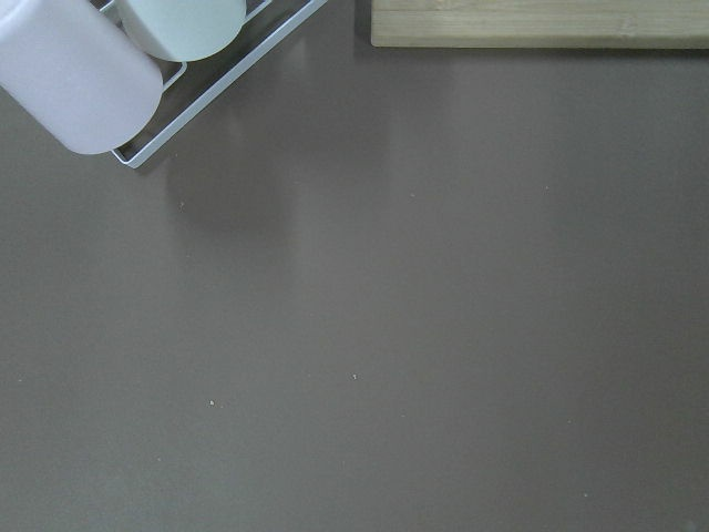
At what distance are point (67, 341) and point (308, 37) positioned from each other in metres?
0.303

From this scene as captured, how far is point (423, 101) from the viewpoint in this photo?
15.56 inches

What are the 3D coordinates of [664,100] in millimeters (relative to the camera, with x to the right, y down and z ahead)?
(232, -127, 386)

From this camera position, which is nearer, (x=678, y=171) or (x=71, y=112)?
(x=71, y=112)

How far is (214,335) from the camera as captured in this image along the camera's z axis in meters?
0.397

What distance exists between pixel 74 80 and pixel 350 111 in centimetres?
19.4

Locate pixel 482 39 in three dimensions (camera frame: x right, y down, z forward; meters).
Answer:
(0.094, -0.170, 0.381)

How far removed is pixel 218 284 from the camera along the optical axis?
398mm

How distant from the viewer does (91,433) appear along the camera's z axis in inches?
15.67

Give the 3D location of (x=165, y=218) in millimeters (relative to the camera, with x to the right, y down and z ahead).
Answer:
(-148, -39, 402)

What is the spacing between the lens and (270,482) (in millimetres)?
390

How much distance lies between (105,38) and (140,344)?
8.75 inches

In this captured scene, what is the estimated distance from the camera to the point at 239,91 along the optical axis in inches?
15.86

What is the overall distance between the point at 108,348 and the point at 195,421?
89 mm

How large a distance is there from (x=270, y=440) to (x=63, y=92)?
269 mm

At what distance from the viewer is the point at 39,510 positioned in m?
0.398

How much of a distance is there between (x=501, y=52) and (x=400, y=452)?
0.313 m

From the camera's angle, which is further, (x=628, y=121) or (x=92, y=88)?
(x=628, y=121)

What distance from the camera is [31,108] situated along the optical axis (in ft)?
0.907

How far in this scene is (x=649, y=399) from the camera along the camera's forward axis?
37.9cm
